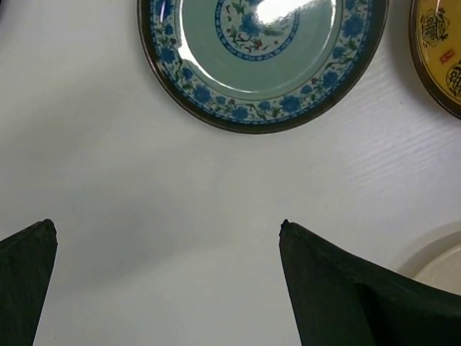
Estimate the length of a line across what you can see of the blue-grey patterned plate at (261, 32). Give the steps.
Physical size ≈ 14.7 cm
Edges: (141, 37), (380, 37)
Size in pixels = 380 − 141 = 239 px
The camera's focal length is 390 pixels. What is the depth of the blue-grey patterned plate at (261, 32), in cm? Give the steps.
Distance = focal length × physical size ÷ size in pixels = 390 × 14.7 ÷ 239 = 24.0 cm
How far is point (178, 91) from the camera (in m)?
0.26
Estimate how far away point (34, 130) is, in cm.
28.7
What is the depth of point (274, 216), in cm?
29.6
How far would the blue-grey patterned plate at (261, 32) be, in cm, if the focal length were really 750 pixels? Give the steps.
Distance = focal length × physical size ÷ size in pixels = 750 × 14.7 ÷ 239 = 46.1 cm
